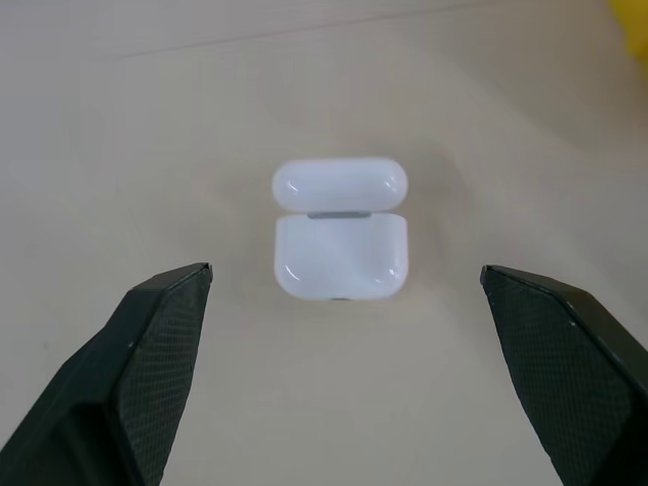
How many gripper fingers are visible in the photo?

Two gripper fingers

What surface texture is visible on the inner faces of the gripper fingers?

A fine grid-like or ribbed texture

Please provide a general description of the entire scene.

A glossy white case, resembling one for wireless earbuds, lies open on a plain, light-coloured surface. Two dark gripper fingers extend into view from the lower left and lower right. Part of a yellow object is visible in the upper right corner.

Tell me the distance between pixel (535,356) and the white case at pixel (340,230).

I get 0.107 m.

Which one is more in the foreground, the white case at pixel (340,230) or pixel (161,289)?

Pixel (161,289) sits closer.

